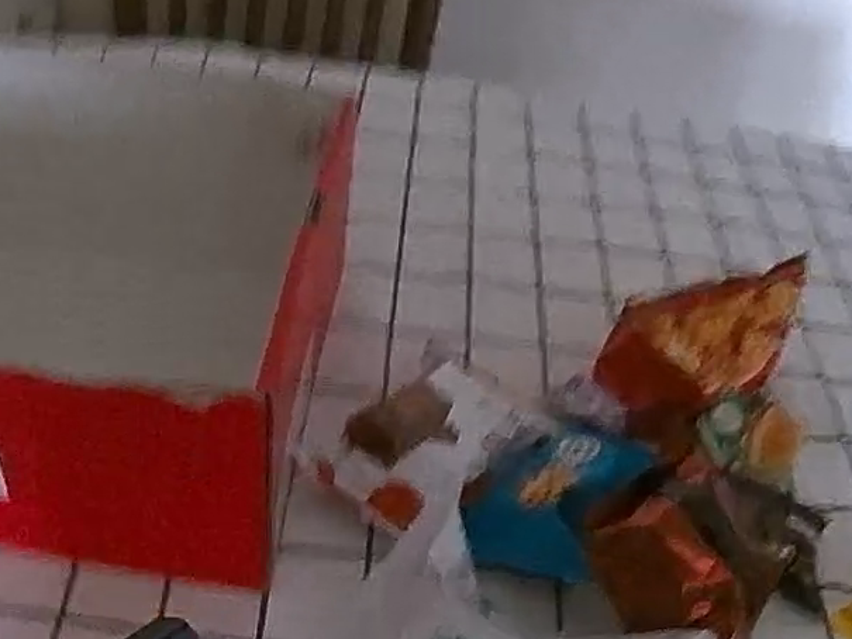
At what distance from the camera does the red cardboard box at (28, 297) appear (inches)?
Approx. 18.7 in.
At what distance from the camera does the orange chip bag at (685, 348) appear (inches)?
Approx. 17.3 in.
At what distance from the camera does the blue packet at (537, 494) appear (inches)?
Approx. 15.9 in.
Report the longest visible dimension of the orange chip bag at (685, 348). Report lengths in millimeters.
Approx. 94 mm.
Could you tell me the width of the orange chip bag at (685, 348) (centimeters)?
Approx. 4.9 cm.
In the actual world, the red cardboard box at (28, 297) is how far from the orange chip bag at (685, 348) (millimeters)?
Approx. 314 mm.
